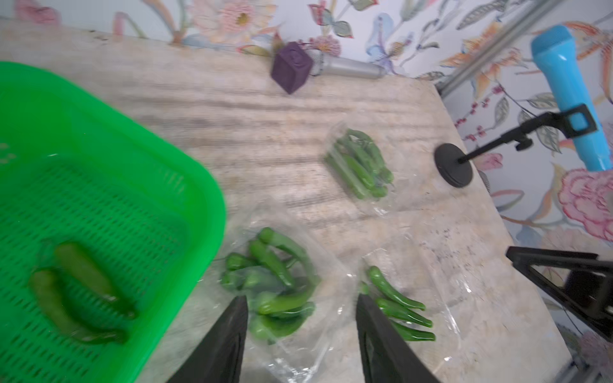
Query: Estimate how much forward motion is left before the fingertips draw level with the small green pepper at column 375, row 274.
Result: Roughly 17.6 cm
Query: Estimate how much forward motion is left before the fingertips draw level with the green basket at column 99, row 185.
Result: Roughly 17.1 cm
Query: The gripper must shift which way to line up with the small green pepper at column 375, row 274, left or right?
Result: Right
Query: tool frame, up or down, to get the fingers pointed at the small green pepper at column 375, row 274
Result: Down
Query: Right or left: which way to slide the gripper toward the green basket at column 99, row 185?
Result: Left
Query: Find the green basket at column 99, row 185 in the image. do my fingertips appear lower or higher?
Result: Lower
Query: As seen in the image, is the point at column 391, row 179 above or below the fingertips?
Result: Above
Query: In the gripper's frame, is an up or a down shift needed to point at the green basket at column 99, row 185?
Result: Down
